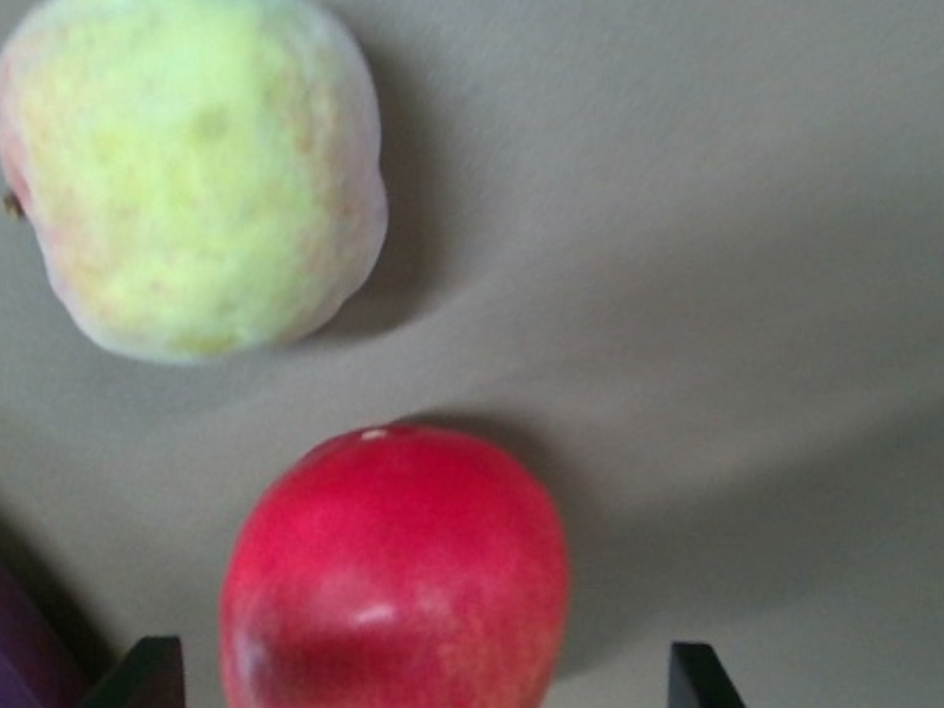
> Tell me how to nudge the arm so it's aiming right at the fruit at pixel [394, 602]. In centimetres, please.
0.7 cm left, 1.5 cm up
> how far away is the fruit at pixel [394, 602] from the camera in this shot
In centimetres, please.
15.5 cm
